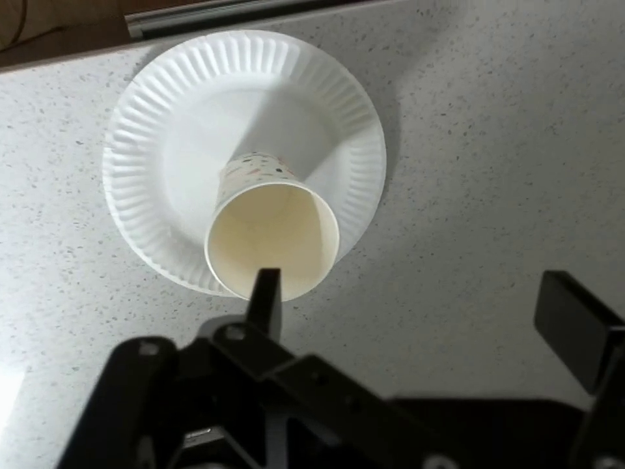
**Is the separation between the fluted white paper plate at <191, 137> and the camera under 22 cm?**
No.

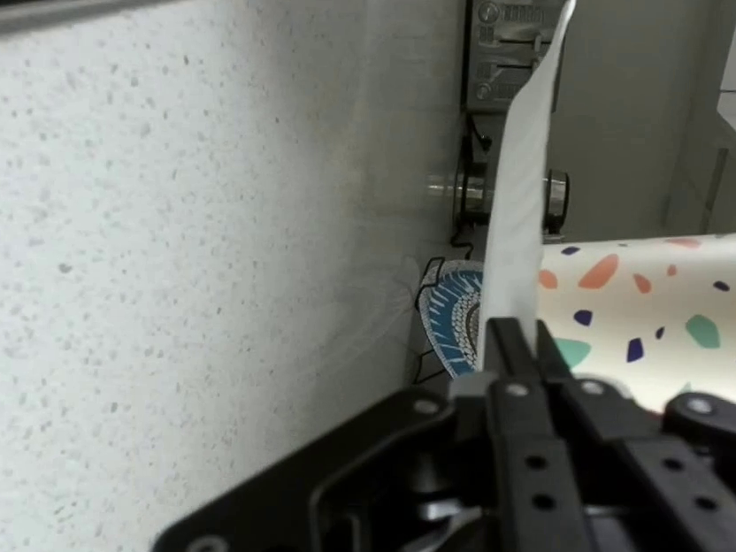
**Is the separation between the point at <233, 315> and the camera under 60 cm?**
Yes.

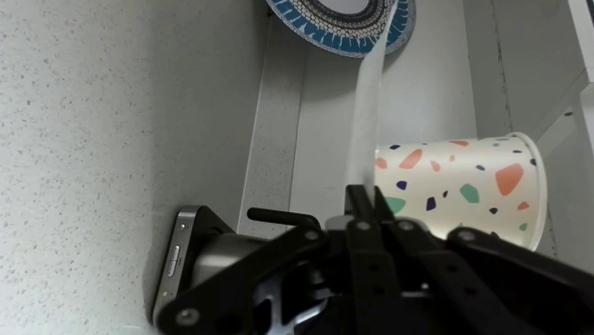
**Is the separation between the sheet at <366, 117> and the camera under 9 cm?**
No.

